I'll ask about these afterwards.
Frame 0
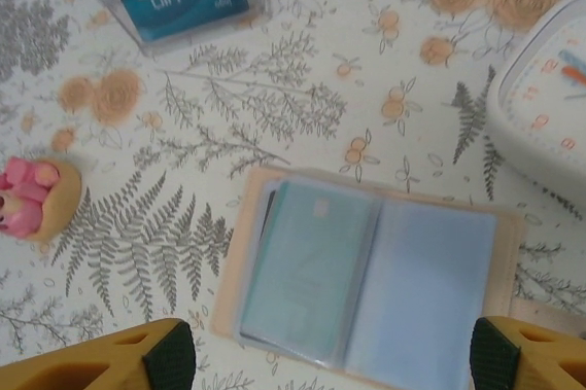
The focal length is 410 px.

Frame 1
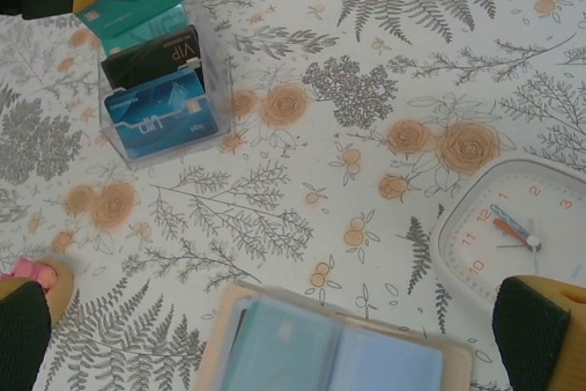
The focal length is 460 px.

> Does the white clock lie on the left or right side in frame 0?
Right
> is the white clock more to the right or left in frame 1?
Right
